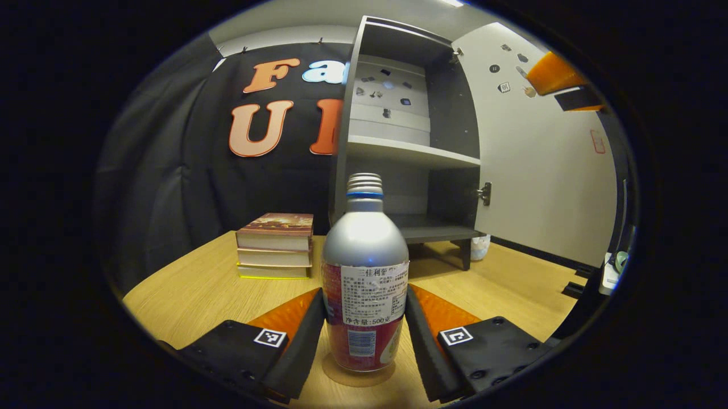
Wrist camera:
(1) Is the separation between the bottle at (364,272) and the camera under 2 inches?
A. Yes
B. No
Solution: B.
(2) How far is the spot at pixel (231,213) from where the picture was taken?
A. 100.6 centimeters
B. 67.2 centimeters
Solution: B.
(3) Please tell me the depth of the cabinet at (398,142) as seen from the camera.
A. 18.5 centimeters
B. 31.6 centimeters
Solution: B.
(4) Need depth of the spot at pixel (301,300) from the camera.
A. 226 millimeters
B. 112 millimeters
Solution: B.
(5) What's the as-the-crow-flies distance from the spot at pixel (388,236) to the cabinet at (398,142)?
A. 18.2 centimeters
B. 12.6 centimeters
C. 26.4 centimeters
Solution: C.
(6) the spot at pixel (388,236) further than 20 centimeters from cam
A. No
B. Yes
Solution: A.
